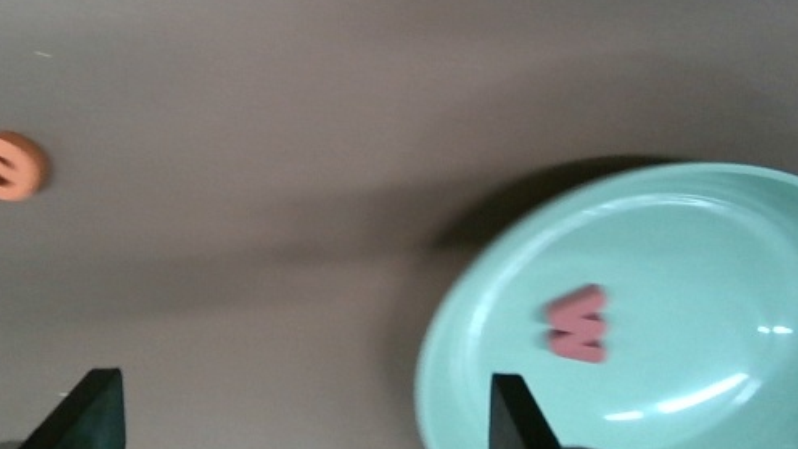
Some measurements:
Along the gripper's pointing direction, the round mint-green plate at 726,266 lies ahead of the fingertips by 9.1cm.
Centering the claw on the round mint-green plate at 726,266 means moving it 16.6cm to the right and 0.5cm up.
